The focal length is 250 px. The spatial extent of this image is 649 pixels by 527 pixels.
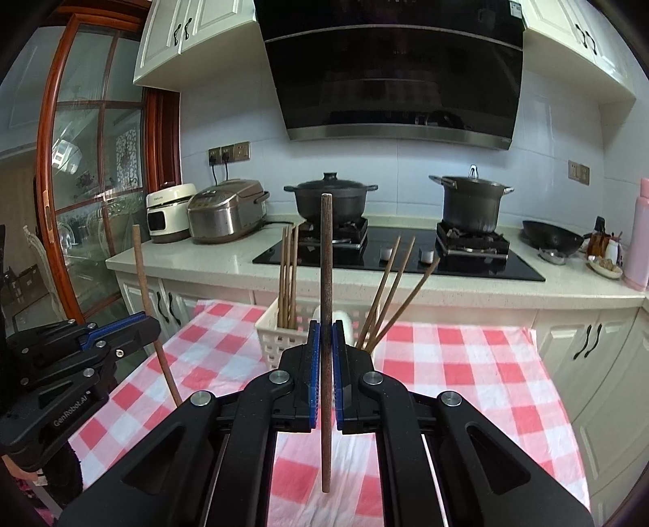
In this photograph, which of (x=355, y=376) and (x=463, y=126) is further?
(x=463, y=126)

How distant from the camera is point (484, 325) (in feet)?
1.599

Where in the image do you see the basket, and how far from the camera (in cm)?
(276, 336), 29.4 cm

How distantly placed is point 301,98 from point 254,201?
1.433 feet

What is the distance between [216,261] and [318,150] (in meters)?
0.646

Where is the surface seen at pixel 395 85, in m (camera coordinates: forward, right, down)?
(0.663, 0.235, -0.622)

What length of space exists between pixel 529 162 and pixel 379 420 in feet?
4.063

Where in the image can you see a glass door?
[93, 182]

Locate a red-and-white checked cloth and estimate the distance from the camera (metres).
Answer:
[466, 365], 0.386 metres

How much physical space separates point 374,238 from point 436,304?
38.5 cm

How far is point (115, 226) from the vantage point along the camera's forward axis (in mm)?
1084

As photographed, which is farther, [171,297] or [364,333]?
[171,297]

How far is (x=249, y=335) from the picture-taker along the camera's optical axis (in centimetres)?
51.5

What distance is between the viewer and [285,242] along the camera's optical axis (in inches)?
14.50

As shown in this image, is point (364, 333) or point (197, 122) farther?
point (197, 122)

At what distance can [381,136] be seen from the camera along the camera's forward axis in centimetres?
84.4

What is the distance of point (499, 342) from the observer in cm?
42.5

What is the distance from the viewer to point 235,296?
0.637m

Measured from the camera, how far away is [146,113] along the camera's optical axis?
0.929 metres

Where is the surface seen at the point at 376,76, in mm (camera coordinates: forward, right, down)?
(651, 170, -646)
